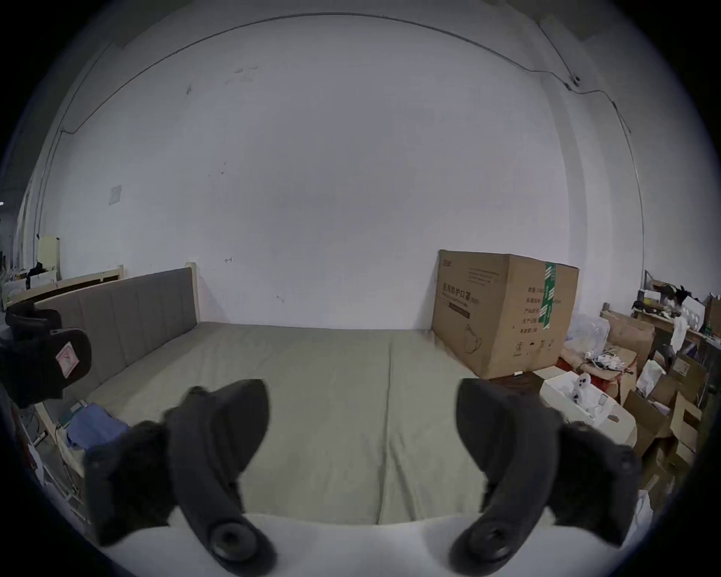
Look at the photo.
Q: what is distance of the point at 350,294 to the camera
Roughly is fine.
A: 1.22 meters
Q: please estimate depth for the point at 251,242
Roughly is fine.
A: 1.11 meters
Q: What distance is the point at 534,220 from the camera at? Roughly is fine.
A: 1.20 meters
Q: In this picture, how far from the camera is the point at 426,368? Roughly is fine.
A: 0.81 meters
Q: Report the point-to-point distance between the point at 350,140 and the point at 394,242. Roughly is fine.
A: 0.66 meters
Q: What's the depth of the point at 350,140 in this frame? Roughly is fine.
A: 1.04 meters
